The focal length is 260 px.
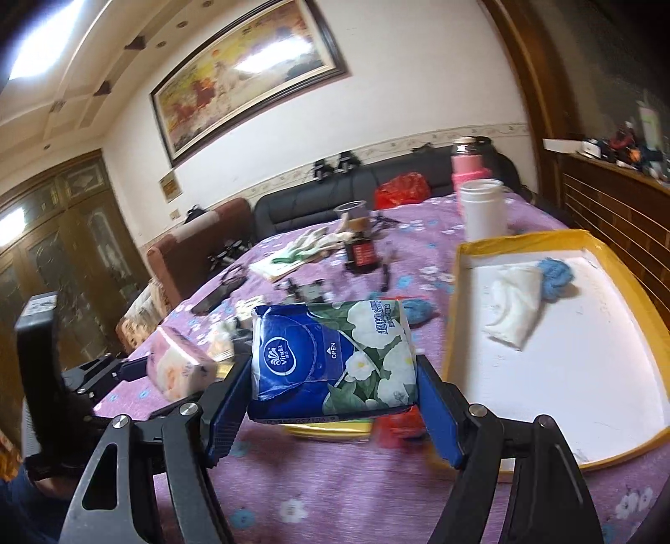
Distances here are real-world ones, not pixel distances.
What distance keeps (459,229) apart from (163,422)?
0.56 m

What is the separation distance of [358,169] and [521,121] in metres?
1.28

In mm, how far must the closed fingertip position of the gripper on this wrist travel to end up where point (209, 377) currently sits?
103

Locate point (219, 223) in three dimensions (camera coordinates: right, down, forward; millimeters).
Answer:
(-820, -485, 1722)

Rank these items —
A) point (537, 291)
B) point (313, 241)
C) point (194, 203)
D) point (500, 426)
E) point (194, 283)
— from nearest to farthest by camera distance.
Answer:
point (500, 426) → point (537, 291) → point (313, 241) → point (194, 283) → point (194, 203)

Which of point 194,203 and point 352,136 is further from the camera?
point 194,203

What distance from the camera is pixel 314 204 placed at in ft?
5.39

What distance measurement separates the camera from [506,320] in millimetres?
216

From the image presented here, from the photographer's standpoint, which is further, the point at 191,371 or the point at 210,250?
the point at 210,250

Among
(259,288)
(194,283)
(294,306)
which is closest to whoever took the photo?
(294,306)

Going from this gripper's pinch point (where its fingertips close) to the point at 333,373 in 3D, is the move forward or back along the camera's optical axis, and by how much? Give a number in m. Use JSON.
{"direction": "back", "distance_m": 0.026}

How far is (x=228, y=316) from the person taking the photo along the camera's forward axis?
47.9cm

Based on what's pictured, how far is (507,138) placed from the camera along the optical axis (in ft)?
3.98

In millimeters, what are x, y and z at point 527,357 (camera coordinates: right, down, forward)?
(187, 65, 186)

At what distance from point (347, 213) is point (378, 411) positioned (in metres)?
0.55

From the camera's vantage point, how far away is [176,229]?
4.712 feet

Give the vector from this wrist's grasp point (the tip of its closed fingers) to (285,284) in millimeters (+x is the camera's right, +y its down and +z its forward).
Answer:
(-94, -46, 392)

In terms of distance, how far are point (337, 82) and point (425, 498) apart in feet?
6.64

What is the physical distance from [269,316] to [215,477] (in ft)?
0.65

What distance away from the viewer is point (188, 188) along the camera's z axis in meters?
2.15

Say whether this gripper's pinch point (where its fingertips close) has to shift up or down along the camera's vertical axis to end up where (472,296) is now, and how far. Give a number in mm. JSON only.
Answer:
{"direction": "up", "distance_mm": 28}

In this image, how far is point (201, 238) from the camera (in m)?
1.57

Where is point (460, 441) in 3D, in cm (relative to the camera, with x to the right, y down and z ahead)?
(4.0, 4.7, 6.2)

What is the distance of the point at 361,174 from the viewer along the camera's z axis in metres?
1.53

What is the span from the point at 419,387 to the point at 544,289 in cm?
23.9

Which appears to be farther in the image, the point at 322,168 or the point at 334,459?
the point at 322,168

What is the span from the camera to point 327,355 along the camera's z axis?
10.7 cm
